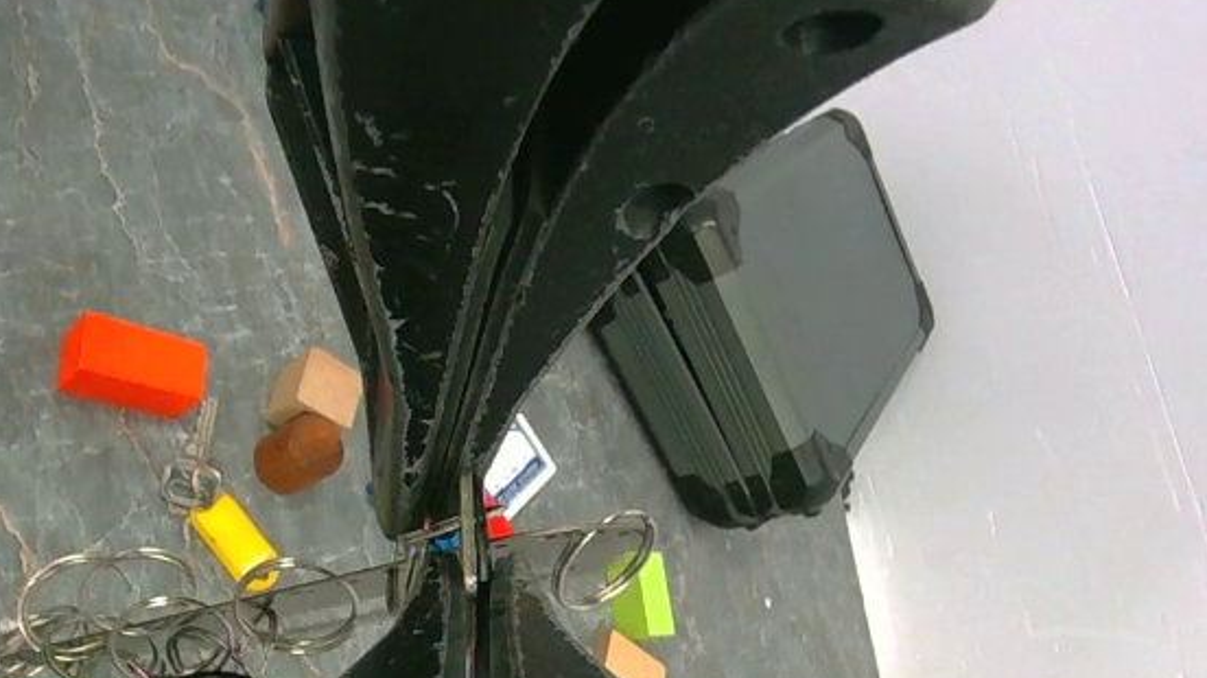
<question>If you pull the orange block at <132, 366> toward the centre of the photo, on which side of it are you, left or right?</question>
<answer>right</answer>
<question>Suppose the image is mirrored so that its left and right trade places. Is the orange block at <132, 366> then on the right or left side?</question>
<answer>right</answer>
